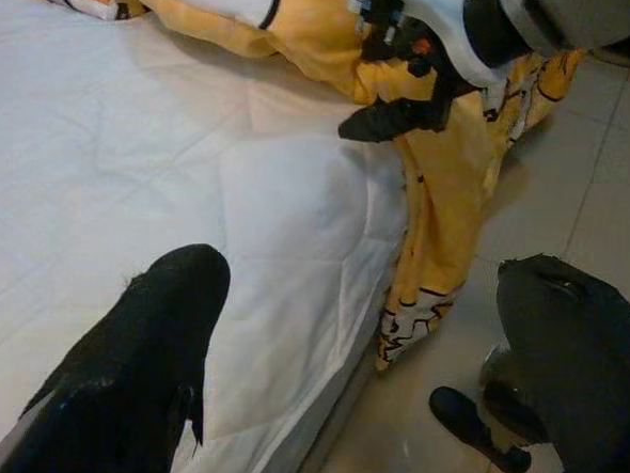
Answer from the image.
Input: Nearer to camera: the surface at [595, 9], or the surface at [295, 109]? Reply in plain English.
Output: Between the surface at [595, 9] and the surface at [295, 109], the one closer to the camera is the surface at [595, 9].
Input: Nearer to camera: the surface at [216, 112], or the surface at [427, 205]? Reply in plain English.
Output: Between the surface at [216, 112] and the surface at [427, 205], the one closer to the camera is the surface at [216, 112].
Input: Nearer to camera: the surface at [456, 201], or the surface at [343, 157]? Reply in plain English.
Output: Between the surface at [456, 201] and the surface at [343, 157], the one closer to the camera is the surface at [343, 157].
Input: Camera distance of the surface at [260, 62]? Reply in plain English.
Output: In camera coordinates, the surface at [260, 62] has a depth of 0.391 metres.
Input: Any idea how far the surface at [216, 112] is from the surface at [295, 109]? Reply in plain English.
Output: The actual distance between the surface at [216, 112] and the surface at [295, 109] is close to 0.065 metres.
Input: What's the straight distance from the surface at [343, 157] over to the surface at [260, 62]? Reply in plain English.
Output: The Euclidean distance from the surface at [343, 157] to the surface at [260, 62] measures 0.121 metres.
